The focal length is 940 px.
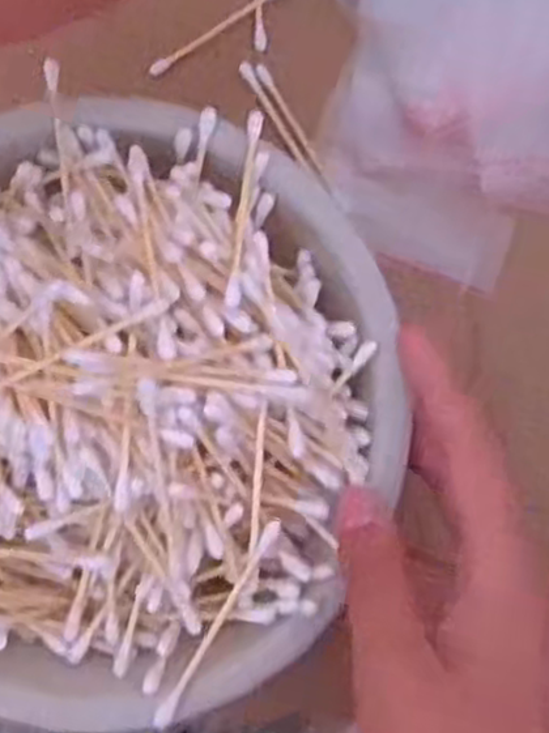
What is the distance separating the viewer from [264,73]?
0.372 m

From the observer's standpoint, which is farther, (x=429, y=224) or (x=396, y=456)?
(x=429, y=224)

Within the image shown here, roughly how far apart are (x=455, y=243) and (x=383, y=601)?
152mm

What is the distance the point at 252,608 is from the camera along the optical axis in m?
0.303

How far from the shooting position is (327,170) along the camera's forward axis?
373 mm

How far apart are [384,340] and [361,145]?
10.3 cm

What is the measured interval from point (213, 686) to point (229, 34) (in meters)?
0.246

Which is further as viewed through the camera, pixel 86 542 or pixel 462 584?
pixel 86 542

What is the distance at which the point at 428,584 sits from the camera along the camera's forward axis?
10.94 inches

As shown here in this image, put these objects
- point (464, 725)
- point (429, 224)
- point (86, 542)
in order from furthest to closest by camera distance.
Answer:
point (429, 224) > point (86, 542) > point (464, 725)

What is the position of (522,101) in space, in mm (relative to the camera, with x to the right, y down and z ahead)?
(97, -104, 366)

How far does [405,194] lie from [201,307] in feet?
0.412

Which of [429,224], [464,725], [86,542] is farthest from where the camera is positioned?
[429,224]

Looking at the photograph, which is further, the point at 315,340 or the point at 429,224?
the point at 429,224

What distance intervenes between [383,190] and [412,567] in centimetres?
15.7

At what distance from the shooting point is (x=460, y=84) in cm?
36.7

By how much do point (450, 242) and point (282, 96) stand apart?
8.9 cm

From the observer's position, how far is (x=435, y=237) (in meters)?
0.372

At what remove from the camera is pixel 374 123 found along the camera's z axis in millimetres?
372

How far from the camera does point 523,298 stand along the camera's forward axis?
0.374 metres

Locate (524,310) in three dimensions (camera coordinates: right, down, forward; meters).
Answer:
(0.098, -0.023, 0.376)

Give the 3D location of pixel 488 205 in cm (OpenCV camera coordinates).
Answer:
(8.3, -6.3, 36.7)

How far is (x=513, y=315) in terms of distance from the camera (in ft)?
1.234
